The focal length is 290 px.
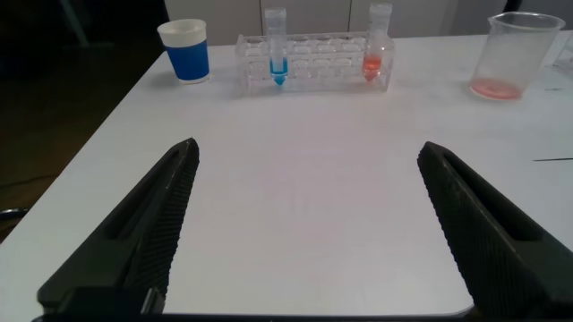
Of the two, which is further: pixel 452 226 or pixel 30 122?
pixel 30 122

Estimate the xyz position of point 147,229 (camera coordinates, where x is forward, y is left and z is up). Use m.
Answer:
(0.076, 0.036, -0.018)

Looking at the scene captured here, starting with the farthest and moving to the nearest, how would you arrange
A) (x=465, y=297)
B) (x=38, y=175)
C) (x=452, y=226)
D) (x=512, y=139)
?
(x=38, y=175)
(x=512, y=139)
(x=465, y=297)
(x=452, y=226)

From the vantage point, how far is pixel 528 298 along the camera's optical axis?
6.4cm

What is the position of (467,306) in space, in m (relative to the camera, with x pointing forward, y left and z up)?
(0.214, -0.139, -0.109)

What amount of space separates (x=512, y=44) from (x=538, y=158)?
6.39 inches

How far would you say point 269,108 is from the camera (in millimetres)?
435

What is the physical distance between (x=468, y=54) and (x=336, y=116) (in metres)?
0.35

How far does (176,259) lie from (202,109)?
0.25m

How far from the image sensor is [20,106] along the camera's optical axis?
205.4 cm

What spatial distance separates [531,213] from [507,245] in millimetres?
274

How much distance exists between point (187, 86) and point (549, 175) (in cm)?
51.4

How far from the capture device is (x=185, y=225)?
0.28m

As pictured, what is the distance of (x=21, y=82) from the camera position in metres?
2.35

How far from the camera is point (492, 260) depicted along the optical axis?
76mm

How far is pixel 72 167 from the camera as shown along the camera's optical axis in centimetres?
35.2

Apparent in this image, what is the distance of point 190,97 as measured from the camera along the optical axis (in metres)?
0.47

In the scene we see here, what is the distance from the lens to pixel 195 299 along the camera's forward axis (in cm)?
22.6

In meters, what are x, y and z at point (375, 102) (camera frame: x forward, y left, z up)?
(0.438, -0.143, 0.088)

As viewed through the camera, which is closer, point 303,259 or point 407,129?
point 303,259

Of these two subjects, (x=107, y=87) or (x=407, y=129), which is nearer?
(x=407, y=129)

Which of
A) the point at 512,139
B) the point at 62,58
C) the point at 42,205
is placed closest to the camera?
the point at 42,205

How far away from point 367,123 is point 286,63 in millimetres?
153
